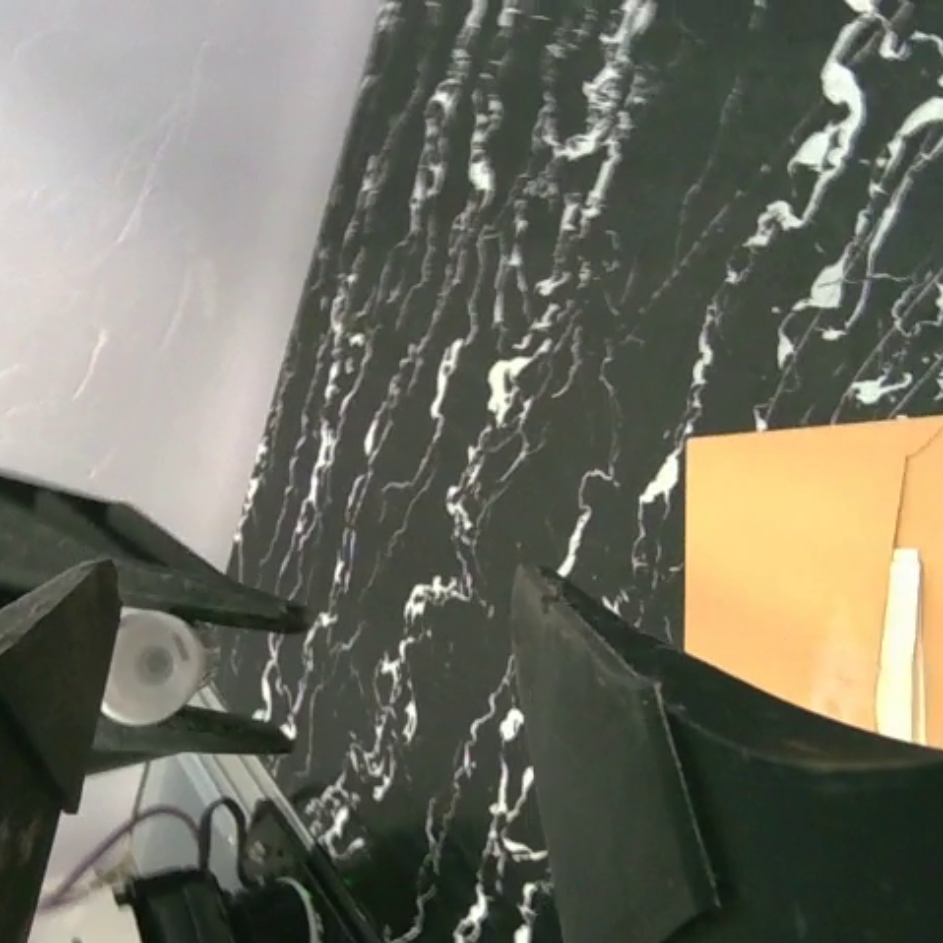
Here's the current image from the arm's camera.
How far ahead of the fingertips, along the gripper's axis, is the envelope seen at (816, 497) in cm? -> 13.3 cm
Sideways move to line up with the envelope seen at (816, 497), please. (in cm) -> 19.8 cm right
